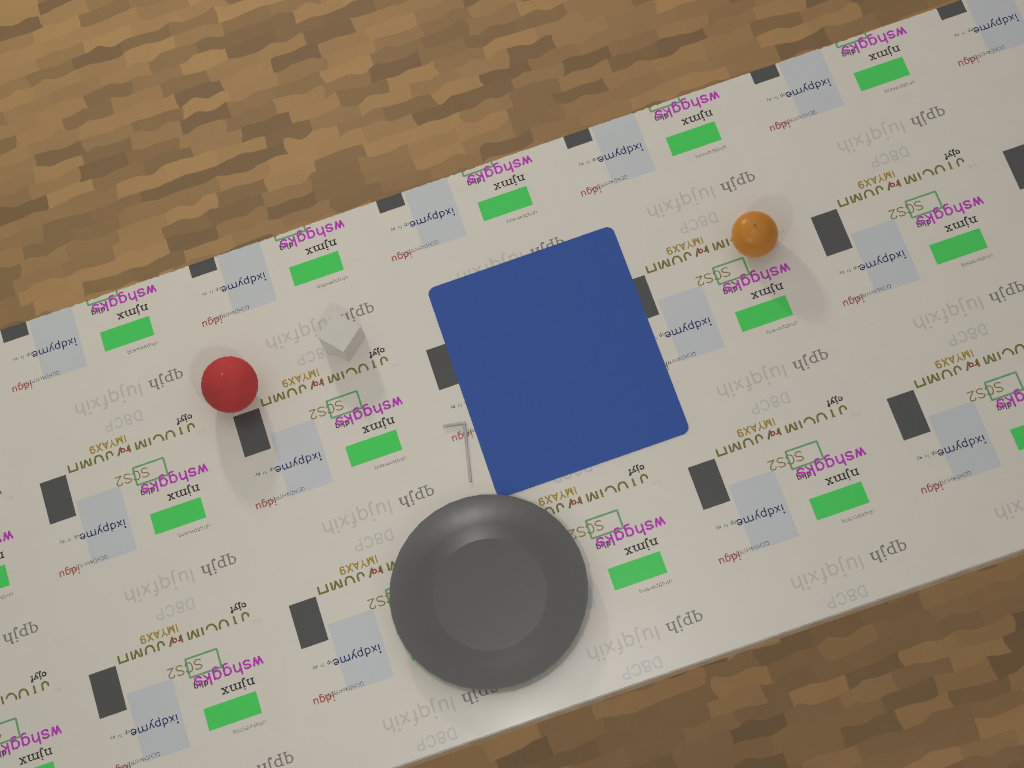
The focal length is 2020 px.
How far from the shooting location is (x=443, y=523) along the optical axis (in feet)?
8.944

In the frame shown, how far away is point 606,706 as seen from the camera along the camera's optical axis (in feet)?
11.559

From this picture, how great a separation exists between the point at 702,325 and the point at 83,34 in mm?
1806

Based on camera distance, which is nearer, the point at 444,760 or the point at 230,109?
the point at 444,760

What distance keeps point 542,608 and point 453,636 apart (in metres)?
0.124

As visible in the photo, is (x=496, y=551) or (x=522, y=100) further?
(x=522, y=100)

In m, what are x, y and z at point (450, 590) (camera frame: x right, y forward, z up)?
(-0.082, 2.709, -0.277)

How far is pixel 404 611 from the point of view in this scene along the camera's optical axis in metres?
2.692

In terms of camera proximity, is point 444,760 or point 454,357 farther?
point 444,760

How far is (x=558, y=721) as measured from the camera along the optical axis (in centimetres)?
352.3

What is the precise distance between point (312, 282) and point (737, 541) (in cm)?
70.8

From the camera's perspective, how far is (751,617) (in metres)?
2.660

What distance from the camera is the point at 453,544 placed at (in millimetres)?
2727

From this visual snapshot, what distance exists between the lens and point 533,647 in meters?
2.667

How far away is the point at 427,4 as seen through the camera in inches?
157.83

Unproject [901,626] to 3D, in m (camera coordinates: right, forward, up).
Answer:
(0.678, 3.516, -0.422)

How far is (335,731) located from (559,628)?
325mm
